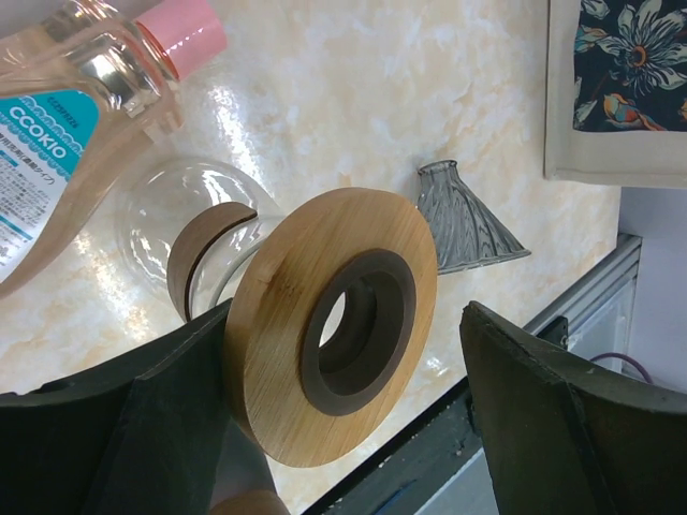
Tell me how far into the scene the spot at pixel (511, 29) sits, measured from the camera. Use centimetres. Around 36.1 cm.
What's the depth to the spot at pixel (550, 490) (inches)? 3.2 in or so.
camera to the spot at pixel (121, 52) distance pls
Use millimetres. It's 170 mm away.
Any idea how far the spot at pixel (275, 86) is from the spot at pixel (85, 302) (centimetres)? Estimated: 16.8 cm.
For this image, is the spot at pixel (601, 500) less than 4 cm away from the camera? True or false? false
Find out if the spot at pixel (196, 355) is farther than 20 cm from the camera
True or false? false
